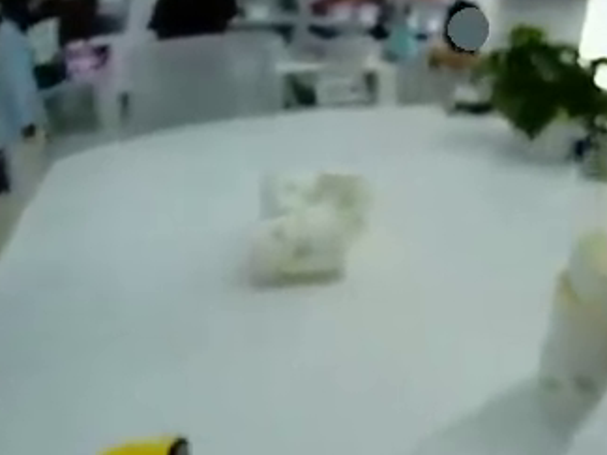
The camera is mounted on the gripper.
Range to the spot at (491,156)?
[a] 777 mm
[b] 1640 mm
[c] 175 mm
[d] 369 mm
a
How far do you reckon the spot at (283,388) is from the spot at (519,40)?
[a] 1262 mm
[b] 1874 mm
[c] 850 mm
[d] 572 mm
c
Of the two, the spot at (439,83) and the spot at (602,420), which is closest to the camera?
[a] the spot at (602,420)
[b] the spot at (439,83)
a
